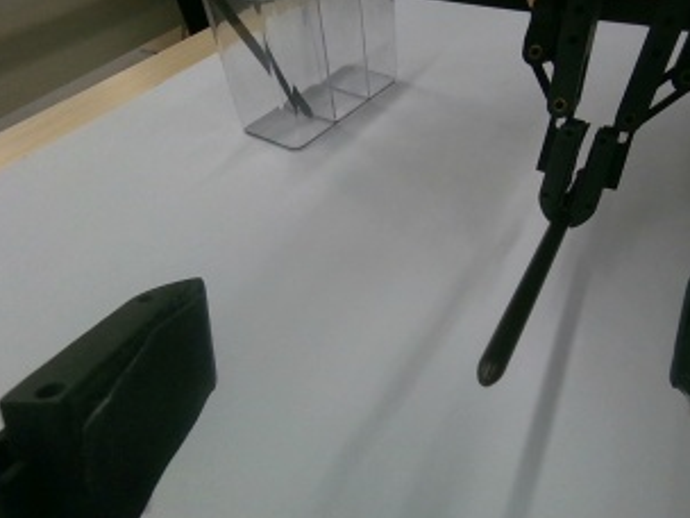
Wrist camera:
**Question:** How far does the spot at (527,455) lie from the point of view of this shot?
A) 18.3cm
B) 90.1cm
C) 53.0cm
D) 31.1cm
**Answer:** A

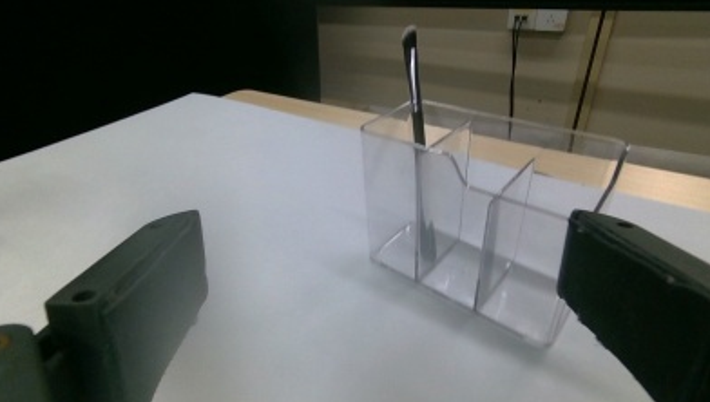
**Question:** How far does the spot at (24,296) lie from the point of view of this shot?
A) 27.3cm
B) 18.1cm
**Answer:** A

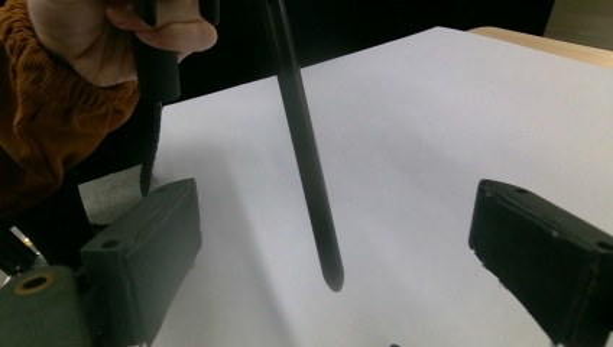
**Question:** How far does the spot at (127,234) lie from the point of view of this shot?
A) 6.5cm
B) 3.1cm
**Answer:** A

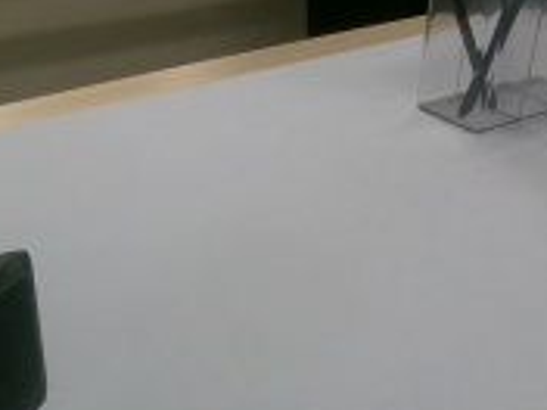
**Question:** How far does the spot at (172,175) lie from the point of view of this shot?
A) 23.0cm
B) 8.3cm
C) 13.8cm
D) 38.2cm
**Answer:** D

